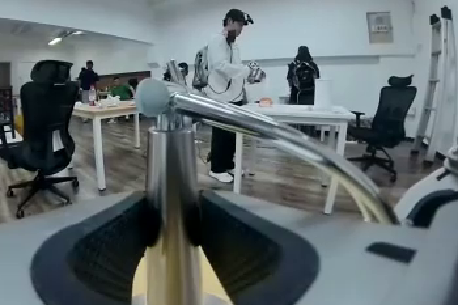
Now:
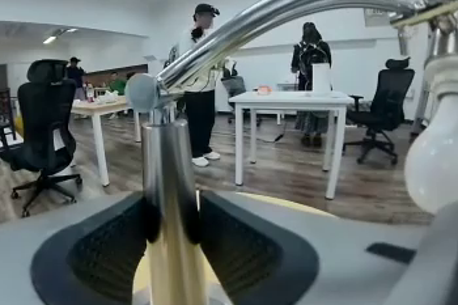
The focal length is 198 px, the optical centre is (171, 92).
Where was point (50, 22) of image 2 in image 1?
[56, 24]
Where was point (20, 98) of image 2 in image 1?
[22, 97]
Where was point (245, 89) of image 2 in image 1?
[247, 101]
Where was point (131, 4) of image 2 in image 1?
[137, 11]
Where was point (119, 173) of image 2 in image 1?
[116, 178]
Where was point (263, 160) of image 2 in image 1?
[262, 173]
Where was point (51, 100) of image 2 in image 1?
[53, 100]
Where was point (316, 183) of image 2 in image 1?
[314, 198]
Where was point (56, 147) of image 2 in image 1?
[55, 148]
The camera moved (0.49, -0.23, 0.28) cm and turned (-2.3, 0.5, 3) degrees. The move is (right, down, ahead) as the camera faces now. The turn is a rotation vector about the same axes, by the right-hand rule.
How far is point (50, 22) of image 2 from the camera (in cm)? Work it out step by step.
Match in image 1: (56, 24)
Lens distortion: too large to triangulate
Depth ≈ 328.2 cm
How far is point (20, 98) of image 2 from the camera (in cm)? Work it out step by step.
Match in image 1: (22, 97)
Lens distortion: too large to triangulate
Depth ≈ 111.2 cm
